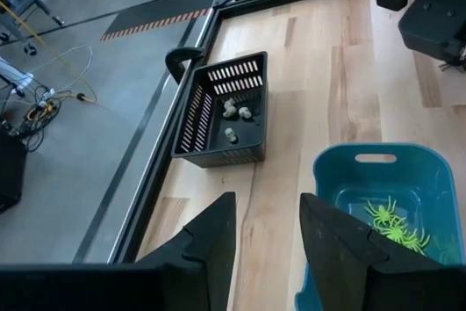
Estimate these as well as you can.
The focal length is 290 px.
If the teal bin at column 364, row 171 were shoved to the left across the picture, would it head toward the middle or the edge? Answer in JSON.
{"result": "the middle"}
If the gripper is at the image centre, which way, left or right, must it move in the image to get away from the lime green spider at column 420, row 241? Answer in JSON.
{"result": "left"}
